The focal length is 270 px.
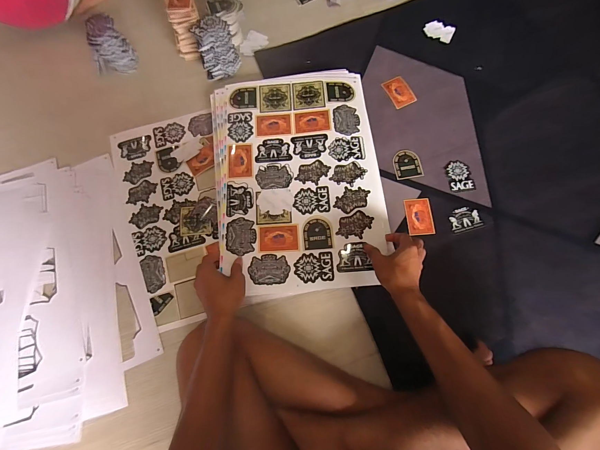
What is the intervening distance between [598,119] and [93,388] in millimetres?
1099

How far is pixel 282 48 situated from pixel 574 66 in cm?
63.3

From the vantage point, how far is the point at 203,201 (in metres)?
0.604

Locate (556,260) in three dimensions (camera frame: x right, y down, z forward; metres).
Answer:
(0.489, 0.067, 0.514)

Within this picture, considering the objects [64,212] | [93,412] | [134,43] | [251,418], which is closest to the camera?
[251,418]

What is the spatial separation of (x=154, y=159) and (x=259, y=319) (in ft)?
1.454

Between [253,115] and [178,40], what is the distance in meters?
0.277

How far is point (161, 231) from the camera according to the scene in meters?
0.590

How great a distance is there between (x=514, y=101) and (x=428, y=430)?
67.0 centimetres

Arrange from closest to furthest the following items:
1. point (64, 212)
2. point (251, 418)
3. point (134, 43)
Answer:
point (251, 418) < point (64, 212) < point (134, 43)

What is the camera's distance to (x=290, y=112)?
0.611m

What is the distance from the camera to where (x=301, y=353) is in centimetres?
49.6

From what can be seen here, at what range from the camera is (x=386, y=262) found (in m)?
0.447

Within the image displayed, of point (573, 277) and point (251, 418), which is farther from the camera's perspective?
point (573, 277)

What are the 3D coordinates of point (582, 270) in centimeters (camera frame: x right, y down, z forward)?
(54.3, 8.7, 51.9)

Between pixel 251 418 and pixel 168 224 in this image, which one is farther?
pixel 168 224

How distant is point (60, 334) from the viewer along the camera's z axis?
1.783 ft

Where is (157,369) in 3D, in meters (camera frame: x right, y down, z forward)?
(-0.278, 0.282, 0.525)

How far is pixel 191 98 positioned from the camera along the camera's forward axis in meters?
0.674

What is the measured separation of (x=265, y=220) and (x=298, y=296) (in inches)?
6.75

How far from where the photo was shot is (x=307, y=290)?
1.708 ft

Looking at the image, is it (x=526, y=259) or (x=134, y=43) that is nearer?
(x=526, y=259)

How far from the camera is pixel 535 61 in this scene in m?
0.588
